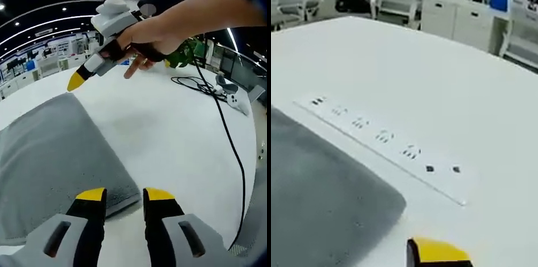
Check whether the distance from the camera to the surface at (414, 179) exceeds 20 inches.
No.
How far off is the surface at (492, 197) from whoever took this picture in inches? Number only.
10
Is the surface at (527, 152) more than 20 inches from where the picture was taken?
No.
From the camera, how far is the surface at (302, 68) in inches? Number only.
18
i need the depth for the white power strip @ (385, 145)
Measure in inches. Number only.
12
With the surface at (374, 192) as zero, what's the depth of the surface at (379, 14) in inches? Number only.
87
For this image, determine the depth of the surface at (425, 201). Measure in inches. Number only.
9
